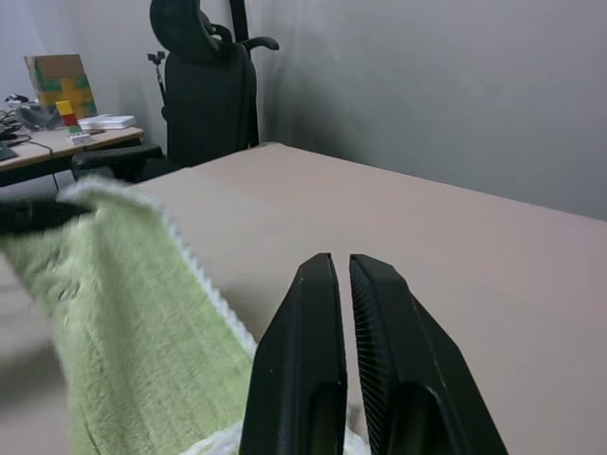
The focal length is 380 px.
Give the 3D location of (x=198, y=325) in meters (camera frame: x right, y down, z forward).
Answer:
(-0.060, 0.059, 0.223)

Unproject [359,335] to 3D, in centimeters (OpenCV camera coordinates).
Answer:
(1.2, 2.2, 7.6)

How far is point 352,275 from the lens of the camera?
0.297 ft

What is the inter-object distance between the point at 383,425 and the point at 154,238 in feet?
0.698

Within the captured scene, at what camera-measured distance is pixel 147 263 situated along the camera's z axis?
0.237m

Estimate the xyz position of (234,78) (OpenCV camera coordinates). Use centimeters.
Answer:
(-15.1, -35.4, 88.4)

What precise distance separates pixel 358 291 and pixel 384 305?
0.040 ft

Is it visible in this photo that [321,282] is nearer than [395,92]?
Yes

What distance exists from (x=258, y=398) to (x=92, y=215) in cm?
22.1

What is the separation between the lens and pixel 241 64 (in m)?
0.873

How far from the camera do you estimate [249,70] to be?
2.876 ft

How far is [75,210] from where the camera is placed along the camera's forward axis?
0.781 feet

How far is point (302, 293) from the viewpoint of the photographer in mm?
73

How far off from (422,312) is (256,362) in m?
0.033

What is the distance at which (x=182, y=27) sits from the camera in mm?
884

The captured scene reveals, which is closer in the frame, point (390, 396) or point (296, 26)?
point (390, 396)

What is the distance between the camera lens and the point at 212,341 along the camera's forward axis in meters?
0.218

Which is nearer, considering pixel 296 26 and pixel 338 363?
pixel 338 363

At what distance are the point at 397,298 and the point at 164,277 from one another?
19.3 centimetres

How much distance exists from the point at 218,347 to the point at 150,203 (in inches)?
4.17

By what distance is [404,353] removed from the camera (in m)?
0.062
